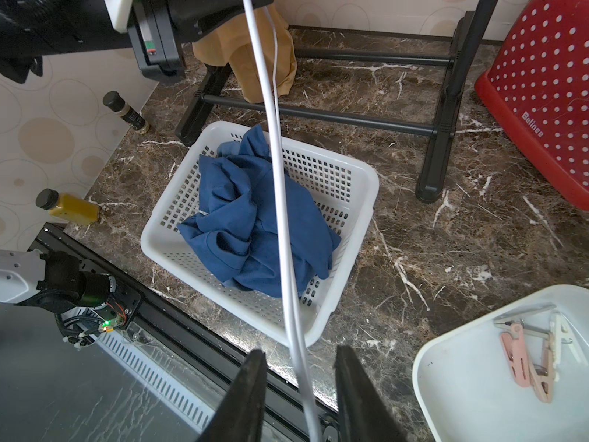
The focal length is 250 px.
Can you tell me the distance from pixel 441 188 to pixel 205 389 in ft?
1.667

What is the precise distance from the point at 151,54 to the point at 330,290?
285mm

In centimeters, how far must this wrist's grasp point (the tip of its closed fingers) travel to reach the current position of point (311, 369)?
34.4

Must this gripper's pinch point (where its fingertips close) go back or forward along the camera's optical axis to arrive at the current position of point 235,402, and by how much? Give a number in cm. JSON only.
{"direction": "back", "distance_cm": 2.8}

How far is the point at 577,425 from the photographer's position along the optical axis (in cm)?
29.0

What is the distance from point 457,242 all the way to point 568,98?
0.222 m

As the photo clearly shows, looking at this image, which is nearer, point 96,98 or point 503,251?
point 503,251

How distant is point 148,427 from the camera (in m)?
0.432

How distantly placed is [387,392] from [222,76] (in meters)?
0.740

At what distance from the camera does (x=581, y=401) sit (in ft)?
0.973

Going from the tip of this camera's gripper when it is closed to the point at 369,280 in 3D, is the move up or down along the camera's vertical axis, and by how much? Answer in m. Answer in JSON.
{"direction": "down", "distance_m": 0.043}

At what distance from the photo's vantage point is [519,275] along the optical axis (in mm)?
358

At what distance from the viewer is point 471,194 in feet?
1.354

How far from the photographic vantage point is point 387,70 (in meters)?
0.542

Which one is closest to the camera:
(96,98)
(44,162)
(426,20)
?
(426,20)

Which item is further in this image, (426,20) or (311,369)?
(426,20)

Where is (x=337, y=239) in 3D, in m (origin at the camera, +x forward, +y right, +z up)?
(0.424, 0.075, -0.029)

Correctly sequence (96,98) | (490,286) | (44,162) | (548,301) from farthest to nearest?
(96,98) → (44,162) → (490,286) → (548,301)

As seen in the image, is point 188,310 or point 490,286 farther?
point 188,310

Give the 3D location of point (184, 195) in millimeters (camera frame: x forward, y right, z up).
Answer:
(473, -207, 46)

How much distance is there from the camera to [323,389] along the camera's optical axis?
382mm

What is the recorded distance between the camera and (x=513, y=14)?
1.545ft

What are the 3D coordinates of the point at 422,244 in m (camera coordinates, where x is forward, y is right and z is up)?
(0.409, 0.215, -0.036)

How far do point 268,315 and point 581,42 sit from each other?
0.499 metres

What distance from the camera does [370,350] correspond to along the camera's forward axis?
1.248ft

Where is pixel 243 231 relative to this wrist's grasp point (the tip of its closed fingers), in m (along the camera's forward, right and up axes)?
(0.250, -0.073, 0.037)

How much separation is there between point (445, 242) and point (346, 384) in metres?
0.401
